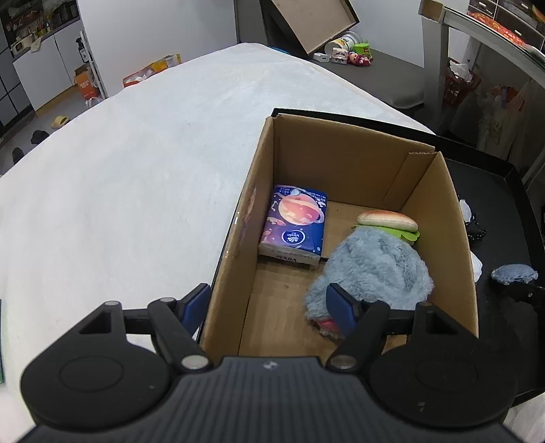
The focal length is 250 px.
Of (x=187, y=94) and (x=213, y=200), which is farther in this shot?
(x=187, y=94)

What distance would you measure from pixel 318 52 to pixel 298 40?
8.9 centimetres

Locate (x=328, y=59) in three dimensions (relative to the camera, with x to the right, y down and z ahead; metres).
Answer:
(0.167, -0.476, 0.589)

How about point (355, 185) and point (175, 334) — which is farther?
point (355, 185)

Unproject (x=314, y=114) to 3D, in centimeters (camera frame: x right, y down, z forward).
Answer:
(6.1, -15.3, 31.8)

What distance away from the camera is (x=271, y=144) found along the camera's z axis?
206 mm

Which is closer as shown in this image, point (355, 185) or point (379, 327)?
point (379, 327)

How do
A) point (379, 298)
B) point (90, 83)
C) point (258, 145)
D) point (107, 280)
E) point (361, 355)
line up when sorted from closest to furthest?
point (361, 355) < point (379, 298) < point (258, 145) < point (107, 280) < point (90, 83)

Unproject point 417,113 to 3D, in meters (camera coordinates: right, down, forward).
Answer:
(0.368, -0.284, 0.506)

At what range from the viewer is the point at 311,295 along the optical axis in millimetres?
168

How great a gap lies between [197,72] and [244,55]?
0.445 ft

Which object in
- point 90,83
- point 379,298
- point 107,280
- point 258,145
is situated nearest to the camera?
point 379,298

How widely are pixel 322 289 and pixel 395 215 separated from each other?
0.313 feet

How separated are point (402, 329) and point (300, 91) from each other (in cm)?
43.6

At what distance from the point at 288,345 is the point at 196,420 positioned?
16.3cm

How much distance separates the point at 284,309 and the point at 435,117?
636 mm

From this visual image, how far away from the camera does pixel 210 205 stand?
275mm

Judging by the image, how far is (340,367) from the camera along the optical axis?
5.7 centimetres

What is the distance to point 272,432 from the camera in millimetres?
37

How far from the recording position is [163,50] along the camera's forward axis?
1110 mm

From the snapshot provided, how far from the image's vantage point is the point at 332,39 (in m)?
0.621

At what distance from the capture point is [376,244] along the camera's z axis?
0.163m

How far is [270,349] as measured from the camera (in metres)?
0.188
